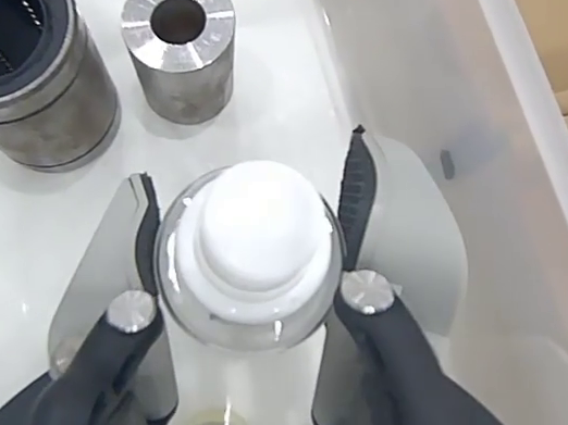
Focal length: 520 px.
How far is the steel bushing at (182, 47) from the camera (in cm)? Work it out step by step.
True span ~ 3.6 cm
Edges: (124, 45), (234, 50)
Span in pixels = sqrt((234 - 124)**2 + (50 - 45)**2) = 110 px
Depth = focal length * true span / span in pixels = 520 * 3.6 / 110 = 17.0 cm
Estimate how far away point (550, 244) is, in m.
0.123
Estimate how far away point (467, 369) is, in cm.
17.7
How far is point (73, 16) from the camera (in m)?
0.149
